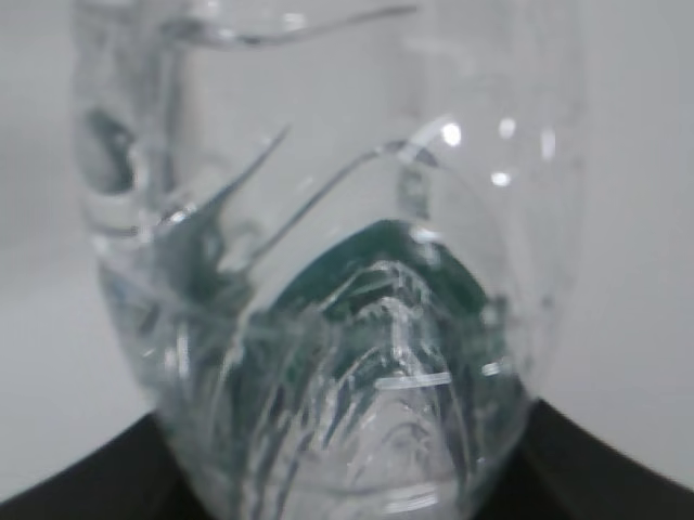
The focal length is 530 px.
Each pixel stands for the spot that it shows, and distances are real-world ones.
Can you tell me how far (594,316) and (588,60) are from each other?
0.18 metres

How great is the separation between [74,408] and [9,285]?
0.10m

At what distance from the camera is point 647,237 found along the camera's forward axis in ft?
1.07

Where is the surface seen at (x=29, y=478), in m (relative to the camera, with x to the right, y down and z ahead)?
(-0.185, 0.137, 0.310)

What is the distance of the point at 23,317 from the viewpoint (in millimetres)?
282

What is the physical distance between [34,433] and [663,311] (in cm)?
36.8

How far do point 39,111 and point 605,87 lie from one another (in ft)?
1.13

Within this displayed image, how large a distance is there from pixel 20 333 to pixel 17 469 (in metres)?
0.08

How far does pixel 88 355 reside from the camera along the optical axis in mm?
325

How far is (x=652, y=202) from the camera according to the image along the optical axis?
1.083 feet

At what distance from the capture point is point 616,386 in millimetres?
306

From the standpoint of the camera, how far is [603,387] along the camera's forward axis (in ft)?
1.01

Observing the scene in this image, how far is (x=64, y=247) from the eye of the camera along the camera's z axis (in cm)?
29.3

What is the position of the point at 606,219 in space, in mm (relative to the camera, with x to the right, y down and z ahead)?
(160, -14, 335)

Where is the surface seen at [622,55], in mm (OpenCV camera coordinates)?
(188, -128, 370)

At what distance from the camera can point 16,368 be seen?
0.29 m

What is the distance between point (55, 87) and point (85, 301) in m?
0.12

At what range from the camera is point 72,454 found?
333mm
